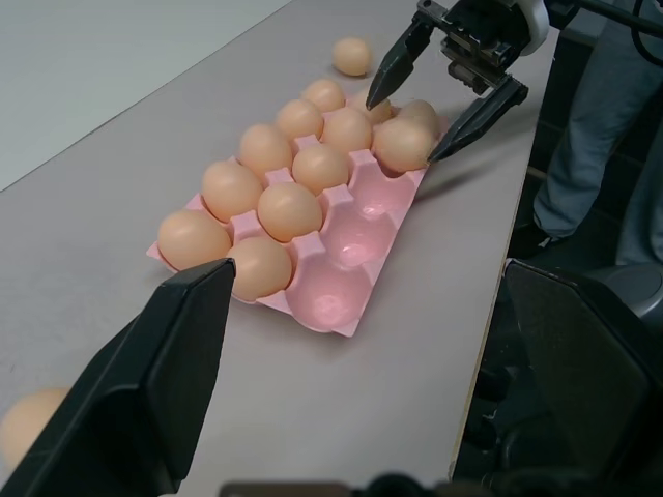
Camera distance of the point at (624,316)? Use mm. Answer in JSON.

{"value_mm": 71}

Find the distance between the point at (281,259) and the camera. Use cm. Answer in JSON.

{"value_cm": 23.5}

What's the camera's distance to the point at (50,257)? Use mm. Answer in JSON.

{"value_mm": 279}

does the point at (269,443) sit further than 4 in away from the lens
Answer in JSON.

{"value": true}

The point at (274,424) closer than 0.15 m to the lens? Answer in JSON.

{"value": false}

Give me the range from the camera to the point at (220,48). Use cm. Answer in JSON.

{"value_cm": 49.0}

